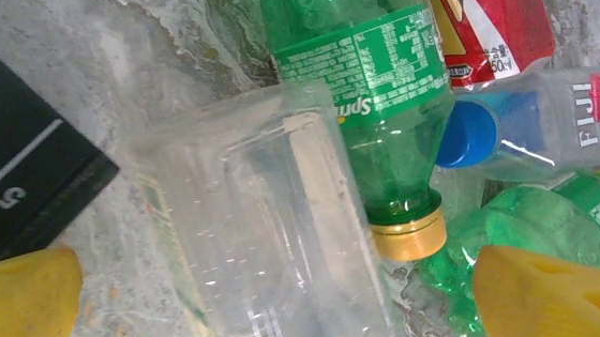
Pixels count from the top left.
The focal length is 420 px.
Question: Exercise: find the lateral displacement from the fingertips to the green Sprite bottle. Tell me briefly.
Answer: Should be 2.3 cm to the right.

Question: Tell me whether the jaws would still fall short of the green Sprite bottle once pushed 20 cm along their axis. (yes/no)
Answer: no

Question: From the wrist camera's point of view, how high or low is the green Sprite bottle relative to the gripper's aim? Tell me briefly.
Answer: Estimate: 3.6 cm up.

